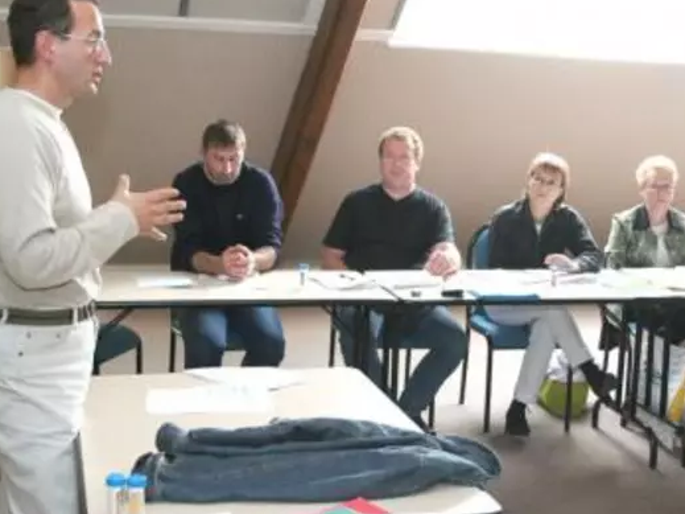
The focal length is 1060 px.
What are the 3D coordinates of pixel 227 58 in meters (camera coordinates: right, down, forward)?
(-0.56, -0.96, 5.17)

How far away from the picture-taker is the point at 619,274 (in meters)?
4.14

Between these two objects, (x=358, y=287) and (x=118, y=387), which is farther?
(x=358, y=287)

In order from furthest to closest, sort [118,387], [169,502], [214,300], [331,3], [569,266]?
[331,3]
[569,266]
[214,300]
[118,387]
[169,502]

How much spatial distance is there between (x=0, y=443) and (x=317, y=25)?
3326 mm

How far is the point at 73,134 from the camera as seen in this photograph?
17.2 ft

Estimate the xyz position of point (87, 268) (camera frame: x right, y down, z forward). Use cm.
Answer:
(-49, 2, 209)

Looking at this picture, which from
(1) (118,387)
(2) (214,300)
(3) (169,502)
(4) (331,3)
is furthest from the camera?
(4) (331,3)

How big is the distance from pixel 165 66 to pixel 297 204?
3.64ft

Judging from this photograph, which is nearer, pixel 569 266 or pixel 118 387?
pixel 118 387

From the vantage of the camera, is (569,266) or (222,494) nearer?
(222,494)

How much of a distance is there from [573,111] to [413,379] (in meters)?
2.35

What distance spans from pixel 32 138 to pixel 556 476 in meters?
2.33

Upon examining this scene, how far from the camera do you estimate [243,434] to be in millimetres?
1879

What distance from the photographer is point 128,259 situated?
19.4 ft

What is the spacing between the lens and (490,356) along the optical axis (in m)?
4.05

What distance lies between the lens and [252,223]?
4.10 meters

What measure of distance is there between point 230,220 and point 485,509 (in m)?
2.50

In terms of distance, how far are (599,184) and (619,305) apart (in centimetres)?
231

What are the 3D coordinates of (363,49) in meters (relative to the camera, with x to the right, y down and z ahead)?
(0.10, -1.01, 5.19)

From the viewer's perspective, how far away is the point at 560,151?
5.93m

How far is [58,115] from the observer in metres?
2.22

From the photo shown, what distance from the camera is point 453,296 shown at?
3.57 meters
